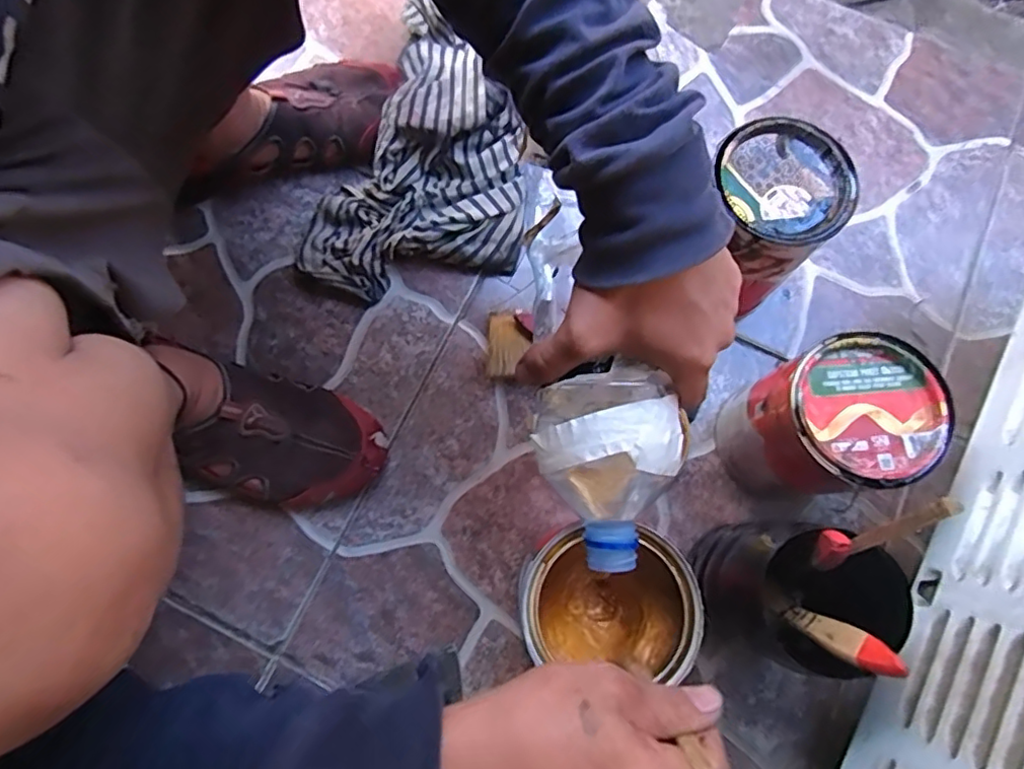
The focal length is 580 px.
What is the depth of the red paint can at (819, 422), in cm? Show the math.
Opposite edges: (714, 425), (954, 406)
Actual span ≈ 17.5 cm
Span in the image = √((954 - 714)² + (425 - 406)²) = 241 px
Depth = focal length · actual span / span in the image = 580 · 17.5 / 241 = 42.1 cm
